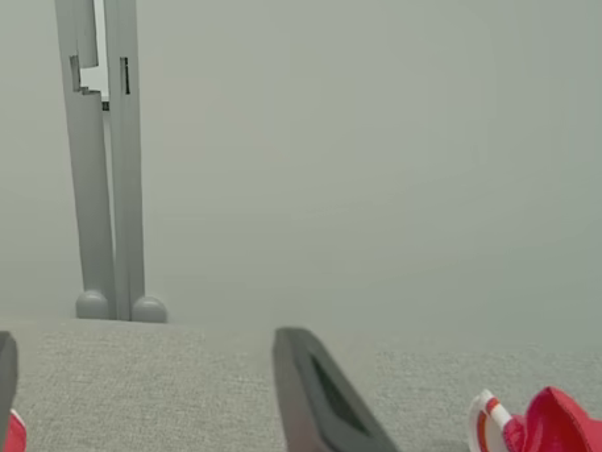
Q: Estimate how far from the lens the spot at pixel (x=48, y=67) is. (in cm) Just the number.
A: 64.9
Q: Estimate how far from the lens the spot at pixel (x=42, y=160) is. (in cm) Just the number.
A: 68.0
Q: Estimate how far from the lens the spot at pixel (x=456, y=69) is. (in cm) Just the number.
A: 66.7
Q: Estimate how far from the lens the spot at pixel (x=16, y=145) is. (in cm) Just the number.
A: 67.3
Q: Estimate how far from the lens the spot at pixel (x=410, y=206) is. (in cm) Just the number.
A: 71.2
Q: Estimate how far from the lens the spot at pixel (x=505, y=276) is. (in cm) Just the number.
A: 74.3
Q: For the log: distance between the spot at pixel (x=410, y=206) and the spot at pixel (x=456, y=69)? (in cm) Just the number.
A: 13.4
Q: Looking at this photo, what's the depth of the spot at pixel (x=207, y=61)? (in cm) Just the number.
A: 65.1
